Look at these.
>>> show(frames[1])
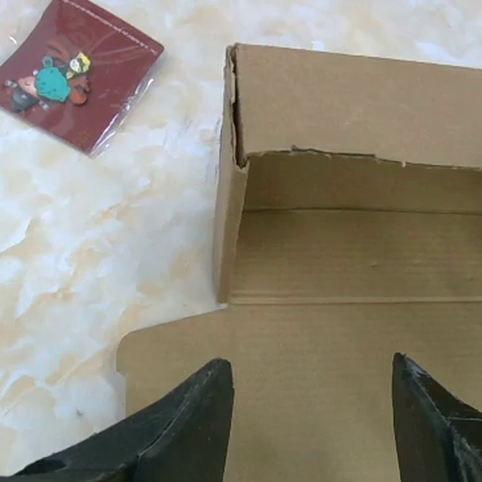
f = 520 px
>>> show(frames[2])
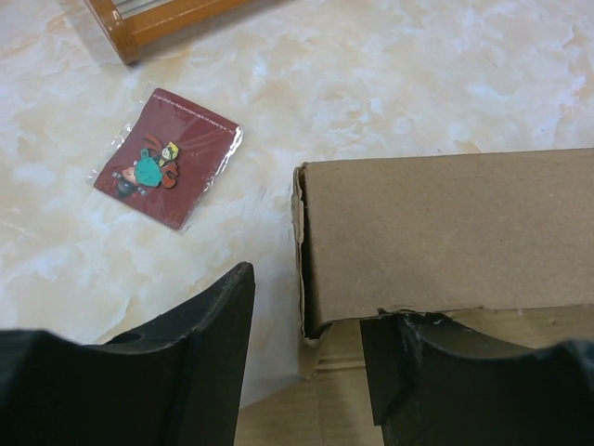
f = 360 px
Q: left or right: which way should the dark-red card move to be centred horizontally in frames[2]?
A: right
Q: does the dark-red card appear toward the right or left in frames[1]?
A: left
